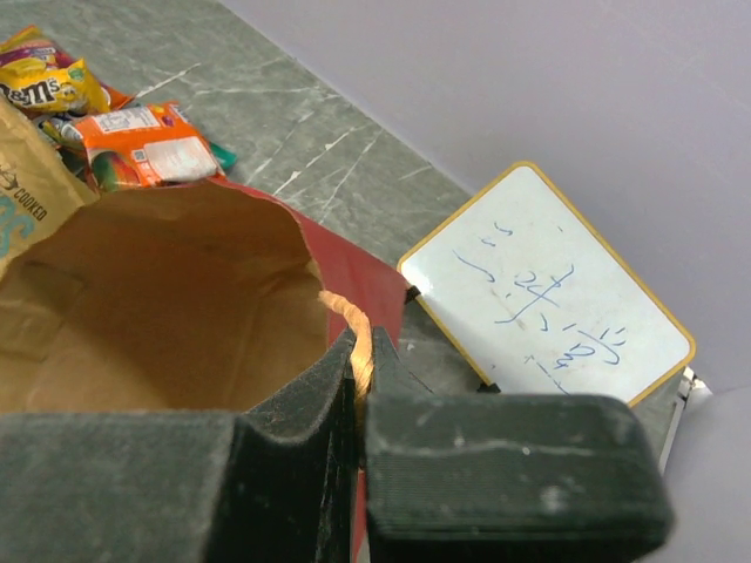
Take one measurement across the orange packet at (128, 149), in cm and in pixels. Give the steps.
True size ≈ 12.1 cm
Endpoints: (87, 156), (203, 138)
Apparent size = √((203 − 87)² + (156 − 138)²) = 117 px
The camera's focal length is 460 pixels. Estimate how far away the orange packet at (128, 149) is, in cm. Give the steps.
Distance from the camera = focal length × true size / apparent size = 460 × 12.1 / 117 = 47.6 cm
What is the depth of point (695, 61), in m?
0.424
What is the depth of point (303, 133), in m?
0.651
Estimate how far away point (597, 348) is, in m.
0.526
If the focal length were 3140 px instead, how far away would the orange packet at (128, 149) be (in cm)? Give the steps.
Distance from the camera = focal length × true size / apparent size = 3140 × 12.1 / 117 = 324.7 cm
